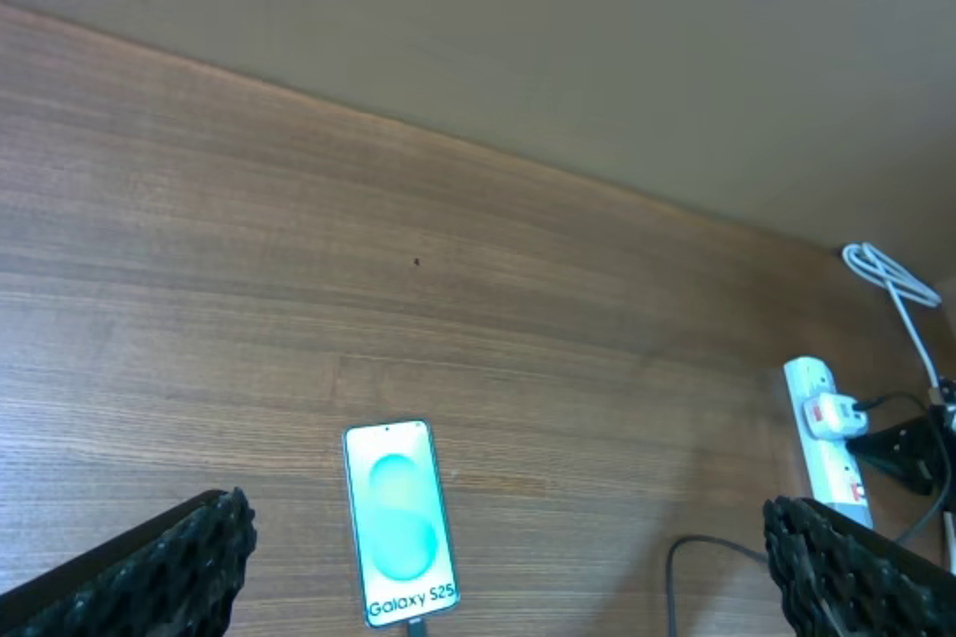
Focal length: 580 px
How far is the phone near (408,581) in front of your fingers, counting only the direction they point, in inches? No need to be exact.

9 inches

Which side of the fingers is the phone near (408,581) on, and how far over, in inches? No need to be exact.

3 inches left

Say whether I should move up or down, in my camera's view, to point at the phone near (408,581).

down

